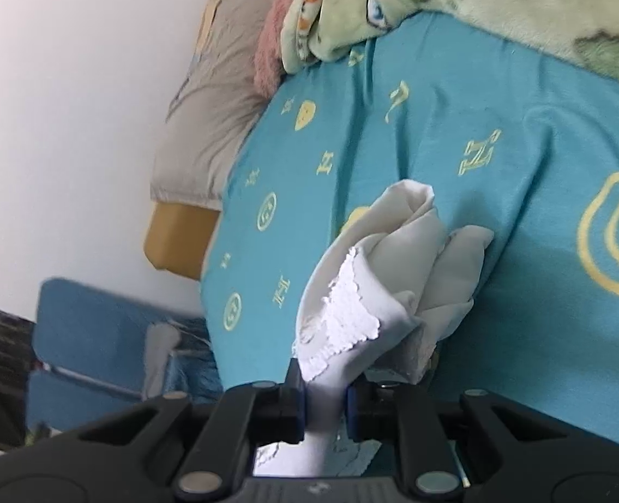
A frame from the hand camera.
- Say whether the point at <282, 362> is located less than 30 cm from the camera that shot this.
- No.
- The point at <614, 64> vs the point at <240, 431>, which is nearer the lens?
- I'd say the point at <240, 431>.
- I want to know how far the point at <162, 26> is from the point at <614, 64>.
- Roughly 129.8 cm in a straight line.
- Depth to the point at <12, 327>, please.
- It's about 127.6 cm away.
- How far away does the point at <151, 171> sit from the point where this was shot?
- 125.8 cm, roughly.
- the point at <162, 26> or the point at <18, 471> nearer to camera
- I'd say the point at <18, 471>.
